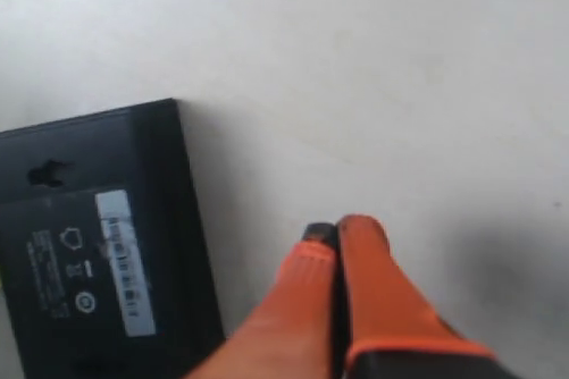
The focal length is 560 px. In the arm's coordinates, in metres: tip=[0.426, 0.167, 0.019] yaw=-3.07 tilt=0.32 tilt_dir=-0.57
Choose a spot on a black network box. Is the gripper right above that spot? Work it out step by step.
Black network box: pixel (91, 211)
Spot straight below the gripper: (374, 209)
Offset right in the image ≈ -0.074 m
Offset up in the image ≈ 0.000 m
Image right, in the arm's axes = (cos(yaw), sin(yaw)) = (cos(-3.07), sin(-3.07)) = (-0.997, -0.072)
Image up, in the arm's axes = (-sin(yaw), cos(yaw)) = (0.072, -0.997)
Move = offset right * image right + offset up * image up = -0.074 * (-0.997, -0.072) + 0.000 * (0.072, -0.997) = (0.074, 0.005) m
Goal = tip + move = (0.426, 0.167) + (0.074, 0.005) = (0.500, 0.172) m
Distance to move = sqrt(0.074^2 + 0.005^2) = 0.074 m
Lined up (within 0.02 m)? 0.074 >= 0.02, so no
